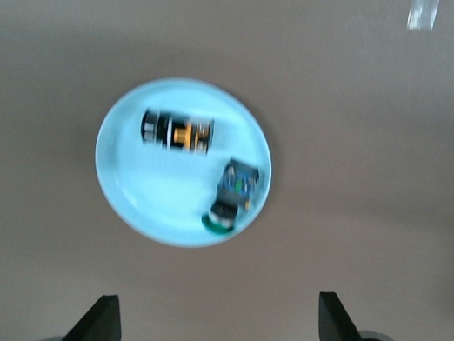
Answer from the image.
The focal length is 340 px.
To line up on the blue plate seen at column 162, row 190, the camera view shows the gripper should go up.
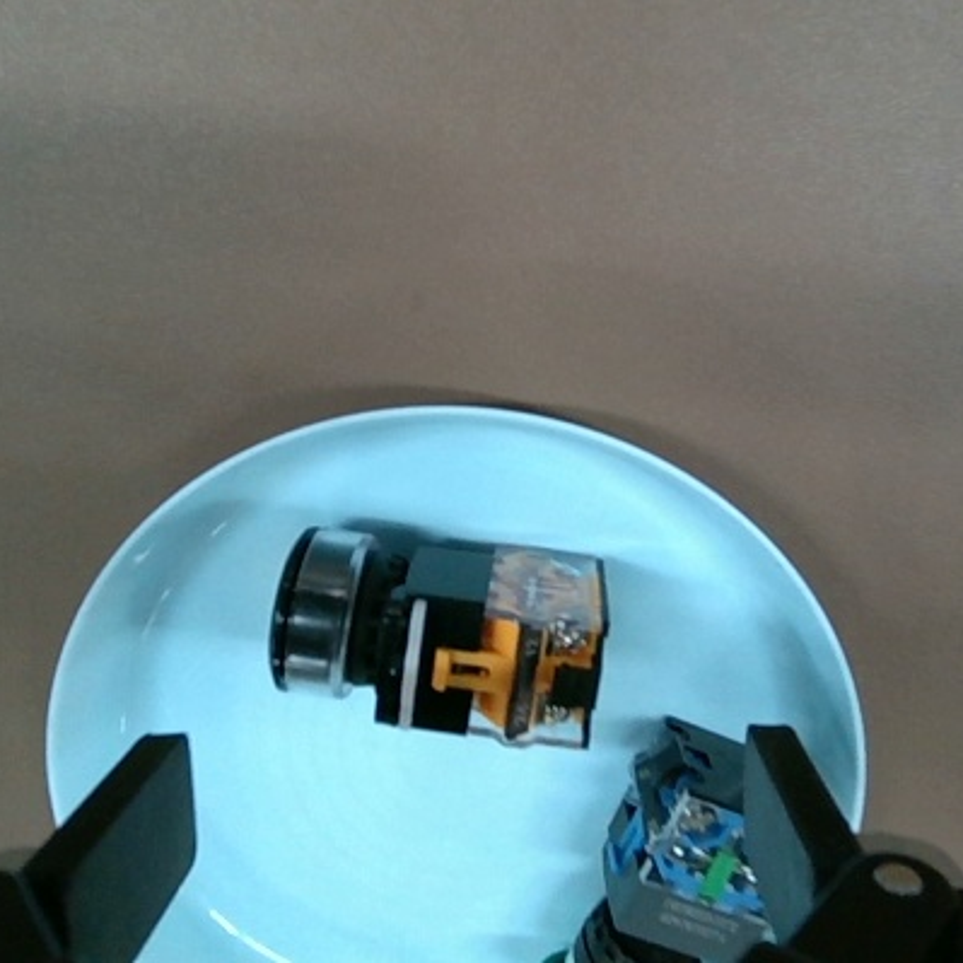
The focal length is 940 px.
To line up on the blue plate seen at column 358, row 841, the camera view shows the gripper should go down.
